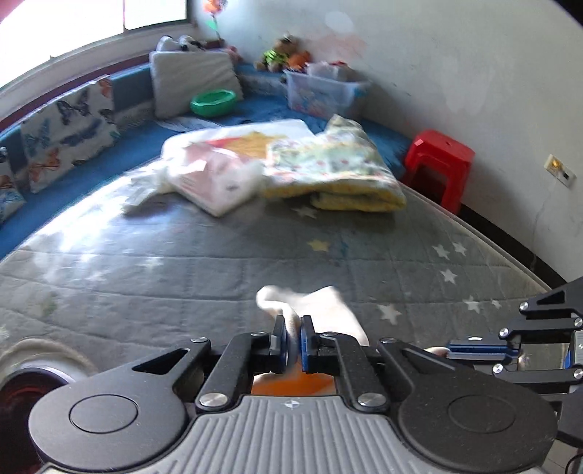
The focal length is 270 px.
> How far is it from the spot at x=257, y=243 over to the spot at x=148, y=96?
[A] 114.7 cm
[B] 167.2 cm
B
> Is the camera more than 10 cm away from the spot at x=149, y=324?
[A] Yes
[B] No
A
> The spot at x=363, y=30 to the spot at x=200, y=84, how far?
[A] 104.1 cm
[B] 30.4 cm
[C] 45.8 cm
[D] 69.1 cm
A
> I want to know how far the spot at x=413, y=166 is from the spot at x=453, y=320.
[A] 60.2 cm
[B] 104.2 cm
B
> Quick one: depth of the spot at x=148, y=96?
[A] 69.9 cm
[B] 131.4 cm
B
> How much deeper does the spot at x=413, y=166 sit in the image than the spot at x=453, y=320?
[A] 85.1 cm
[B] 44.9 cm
A
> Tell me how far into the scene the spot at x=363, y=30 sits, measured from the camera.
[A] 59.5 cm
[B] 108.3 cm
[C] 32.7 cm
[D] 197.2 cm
B
